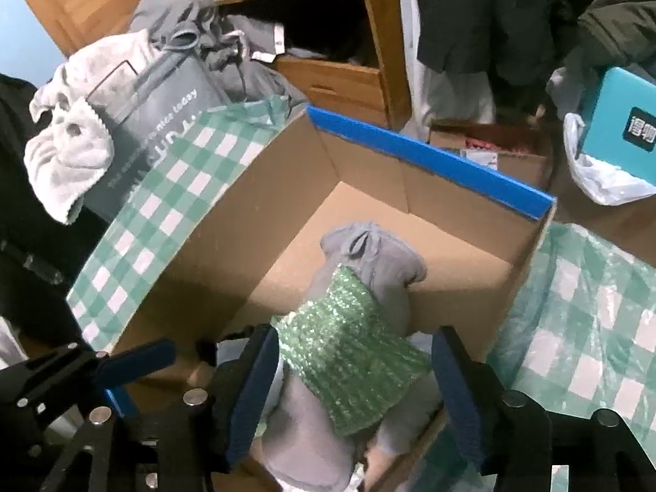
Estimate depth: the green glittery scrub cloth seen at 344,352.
20.3 cm, roughly.
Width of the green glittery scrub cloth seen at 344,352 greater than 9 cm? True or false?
False.
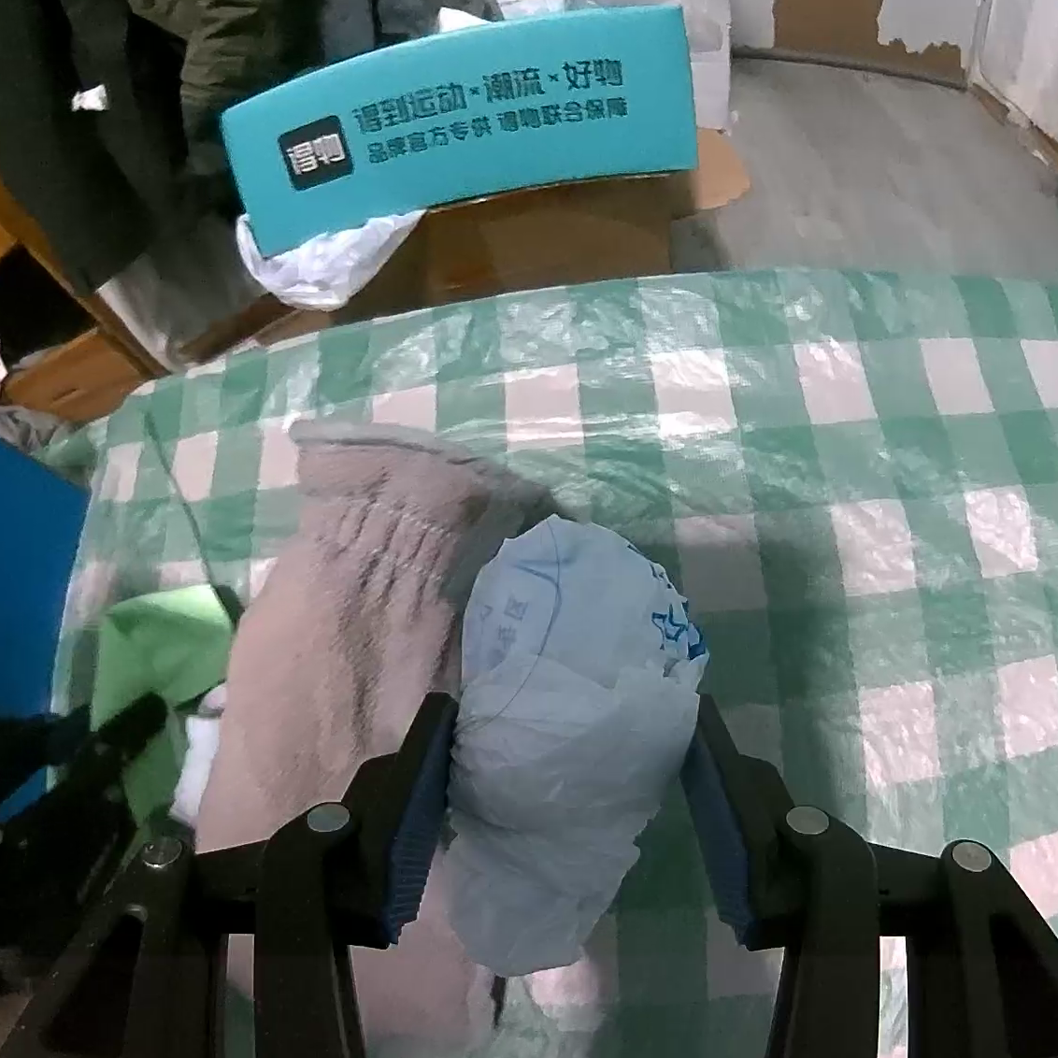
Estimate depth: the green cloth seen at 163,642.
21.1 cm, roughly.
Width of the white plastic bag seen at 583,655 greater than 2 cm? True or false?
True.
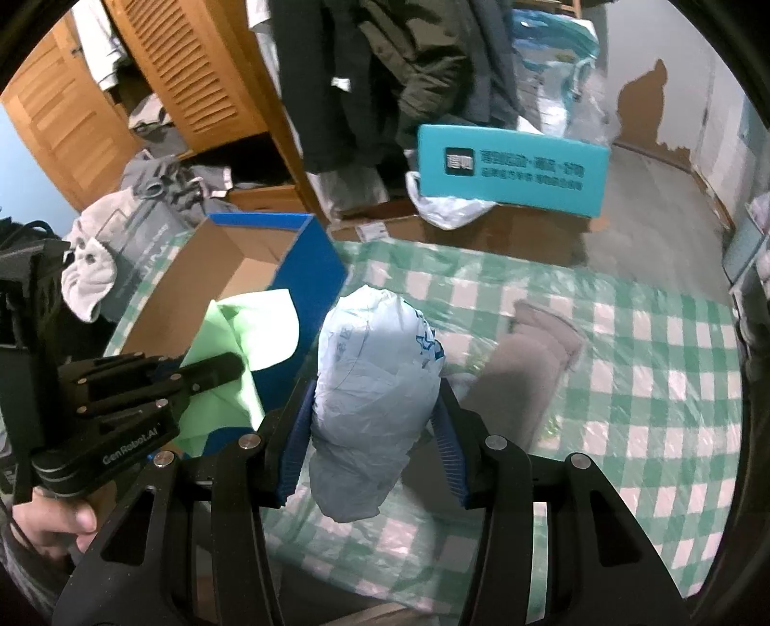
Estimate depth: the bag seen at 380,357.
10.1 cm, roughly.
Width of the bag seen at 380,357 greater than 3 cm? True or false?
True.
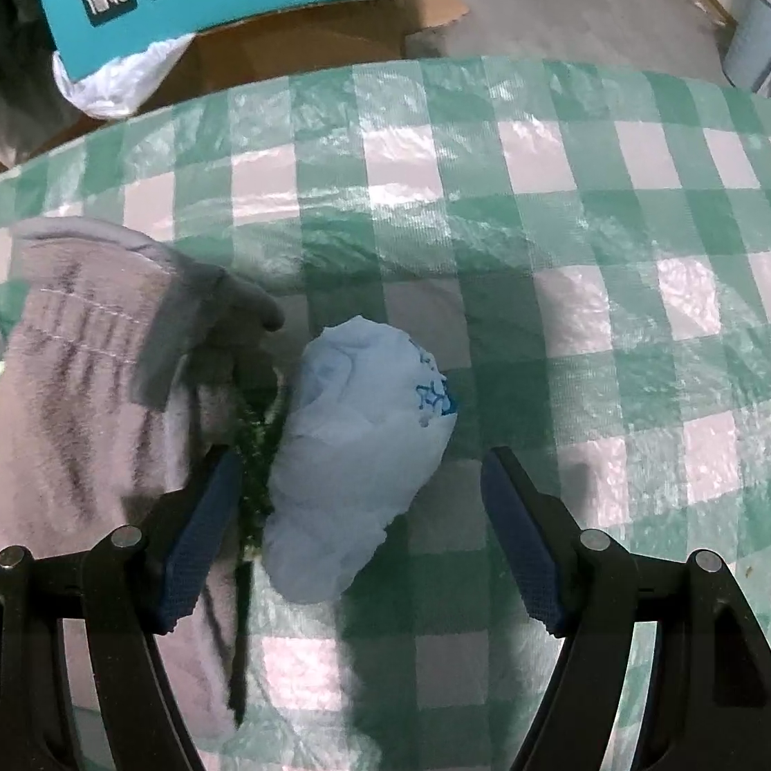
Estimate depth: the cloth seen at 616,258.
15.2 cm, roughly.
